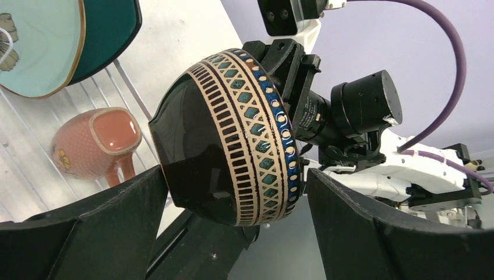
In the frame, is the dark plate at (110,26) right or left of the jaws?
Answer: left
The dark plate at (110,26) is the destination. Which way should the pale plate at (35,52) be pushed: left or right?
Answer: right
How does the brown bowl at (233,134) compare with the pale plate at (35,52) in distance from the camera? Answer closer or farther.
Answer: closer
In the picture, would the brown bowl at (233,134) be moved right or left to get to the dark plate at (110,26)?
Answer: left
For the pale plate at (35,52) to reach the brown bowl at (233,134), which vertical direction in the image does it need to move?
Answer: down
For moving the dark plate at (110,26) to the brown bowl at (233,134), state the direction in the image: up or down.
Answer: down
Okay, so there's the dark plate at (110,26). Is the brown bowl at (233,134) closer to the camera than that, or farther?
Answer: closer
